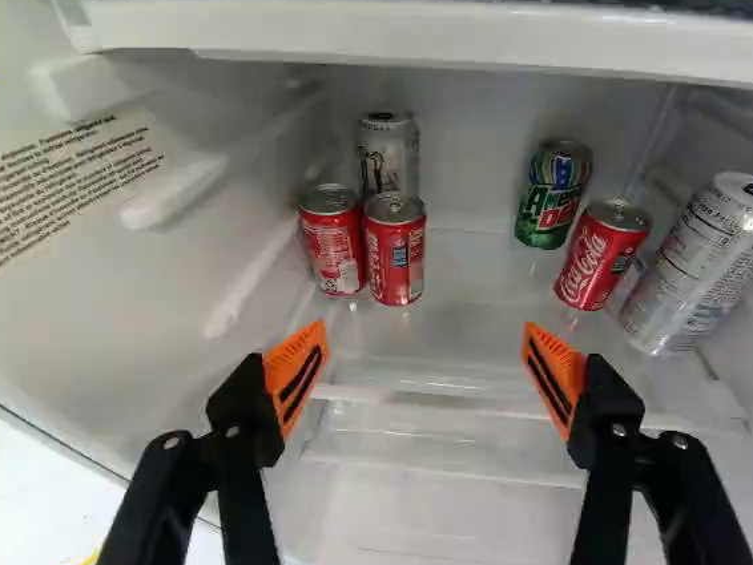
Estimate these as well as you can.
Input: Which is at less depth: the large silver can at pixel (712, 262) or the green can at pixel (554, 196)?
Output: The large silver can is closest.
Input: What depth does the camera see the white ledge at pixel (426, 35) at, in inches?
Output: I'd estimate 4.1 in.
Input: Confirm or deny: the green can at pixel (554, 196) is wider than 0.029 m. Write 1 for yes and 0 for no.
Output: 1
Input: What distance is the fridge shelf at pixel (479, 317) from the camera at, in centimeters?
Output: I'd say 40.3 cm.
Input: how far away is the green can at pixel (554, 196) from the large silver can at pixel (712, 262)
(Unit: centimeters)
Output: ~16.2 cm
